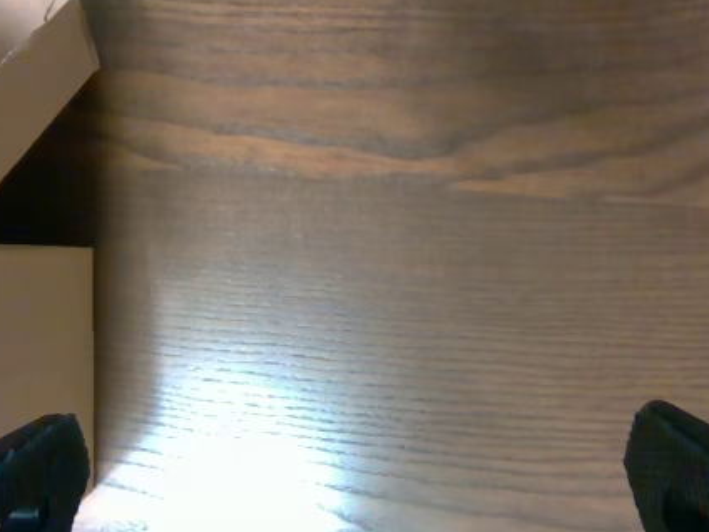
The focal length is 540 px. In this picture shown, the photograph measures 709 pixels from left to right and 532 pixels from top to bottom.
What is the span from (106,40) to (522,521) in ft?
1.087

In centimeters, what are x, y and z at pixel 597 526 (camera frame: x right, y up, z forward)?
(12.3, -13.1, 27.5)

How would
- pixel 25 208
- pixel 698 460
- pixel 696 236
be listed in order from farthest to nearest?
pixel 25 208, pixel 696 236, pixel 698 460

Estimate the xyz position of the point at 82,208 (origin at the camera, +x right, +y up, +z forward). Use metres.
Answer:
(-0.147, 0.031, 0.289)

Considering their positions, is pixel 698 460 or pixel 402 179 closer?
pixel 698 460

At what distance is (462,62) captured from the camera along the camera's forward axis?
0.884 ft

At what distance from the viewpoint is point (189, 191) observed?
0.931 feet

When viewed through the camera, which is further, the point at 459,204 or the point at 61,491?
the point at 459,204

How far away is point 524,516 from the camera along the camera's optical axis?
0.278 meters

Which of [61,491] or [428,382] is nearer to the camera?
[61,491]

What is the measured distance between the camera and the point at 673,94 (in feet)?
0.861

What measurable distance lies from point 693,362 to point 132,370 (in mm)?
287

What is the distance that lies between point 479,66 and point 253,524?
0.869 ft

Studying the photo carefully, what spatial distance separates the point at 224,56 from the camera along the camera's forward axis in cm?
27.9

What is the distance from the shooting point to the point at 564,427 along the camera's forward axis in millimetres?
275

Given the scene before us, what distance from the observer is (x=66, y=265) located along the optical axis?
0.873ft

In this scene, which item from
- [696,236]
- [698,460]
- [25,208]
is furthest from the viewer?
[25,208]

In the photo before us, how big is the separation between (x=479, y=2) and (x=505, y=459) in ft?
0.754

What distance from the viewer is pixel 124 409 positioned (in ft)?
0.960

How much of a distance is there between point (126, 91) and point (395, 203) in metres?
0.155

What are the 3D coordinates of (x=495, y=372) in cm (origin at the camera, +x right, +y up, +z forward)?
(7.1, -5.4, 27.6)

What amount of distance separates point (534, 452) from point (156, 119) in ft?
0.854

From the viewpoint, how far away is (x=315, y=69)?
275 mm
